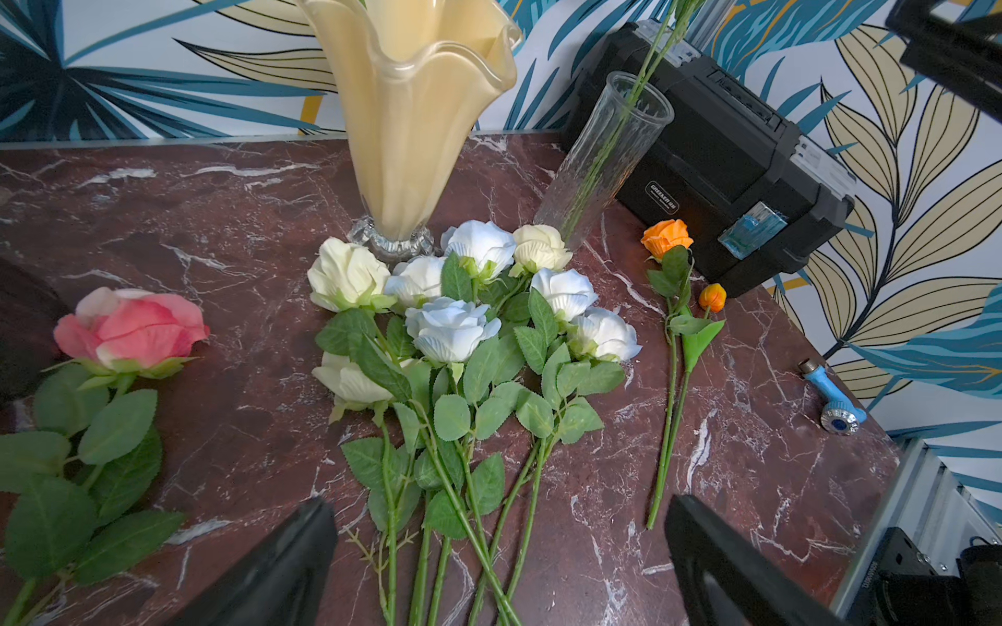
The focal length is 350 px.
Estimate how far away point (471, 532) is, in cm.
27.1
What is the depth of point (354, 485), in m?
0.282
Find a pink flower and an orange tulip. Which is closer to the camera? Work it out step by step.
Pink flower: at (141, 327), depth ≈ 24.8 cm
Orange tulip: at (666, 236), depth ≈ 54.1 cm
Depths: 24.8 < 54.1
Answer: pink flower
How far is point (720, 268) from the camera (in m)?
0.561
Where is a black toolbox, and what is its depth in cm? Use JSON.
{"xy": [732, 157], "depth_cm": 47.9}
